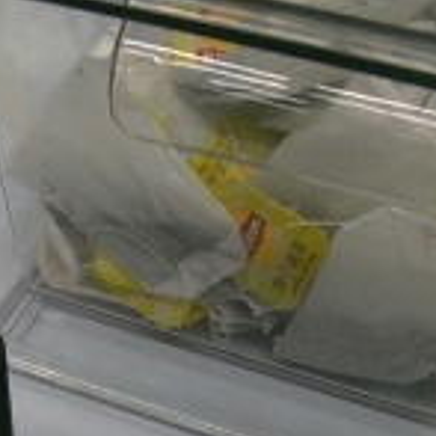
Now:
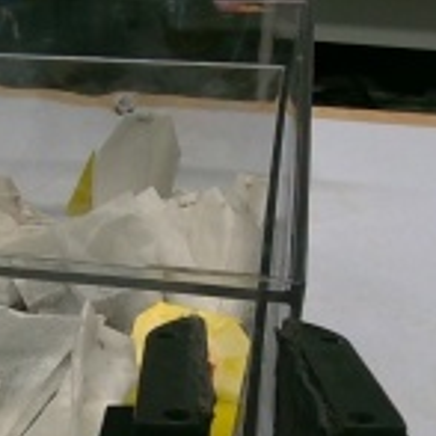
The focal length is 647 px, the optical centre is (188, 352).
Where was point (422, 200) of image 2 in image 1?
out of view
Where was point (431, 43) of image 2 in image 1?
out of view
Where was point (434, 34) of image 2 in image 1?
out of view
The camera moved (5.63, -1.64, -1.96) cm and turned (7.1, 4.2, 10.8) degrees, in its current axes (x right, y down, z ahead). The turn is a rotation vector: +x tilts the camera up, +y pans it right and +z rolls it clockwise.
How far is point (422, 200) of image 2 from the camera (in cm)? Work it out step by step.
Match in image 1: out of view, so can't triangulate
Depth by eye ≈ 33.4 cm
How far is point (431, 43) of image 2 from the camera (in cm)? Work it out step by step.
Match in image 1: out of view, so can't triangulate
Depth by eye ≈ 162.5 cm
